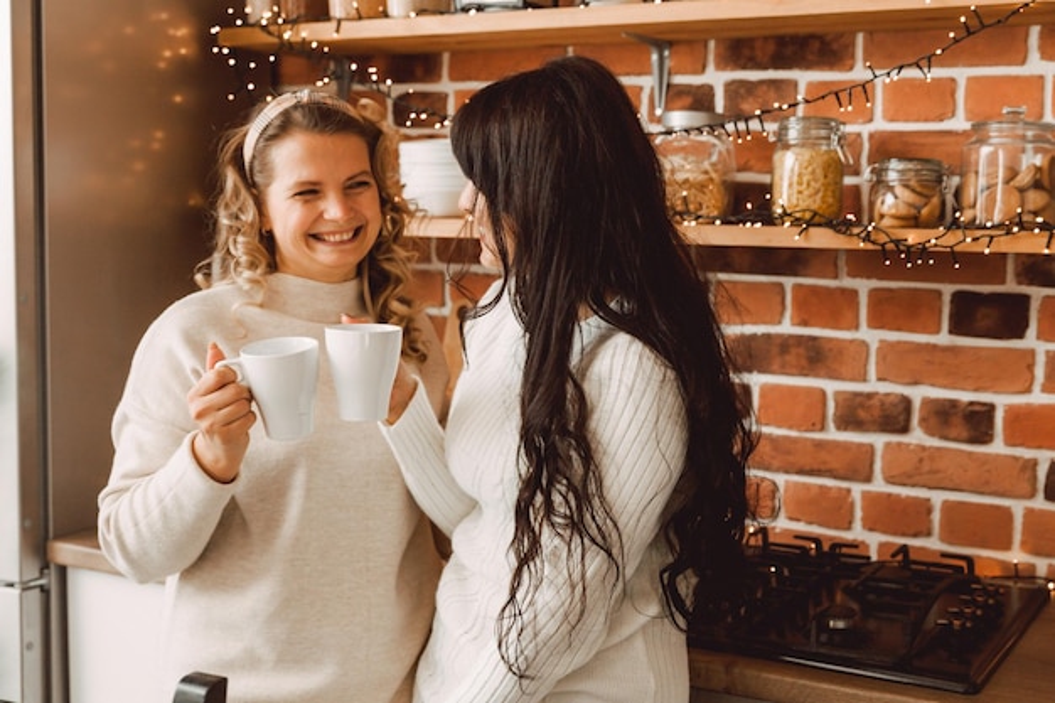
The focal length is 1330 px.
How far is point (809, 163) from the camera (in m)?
1.997
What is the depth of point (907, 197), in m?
1.934
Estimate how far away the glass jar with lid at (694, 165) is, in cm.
209.2
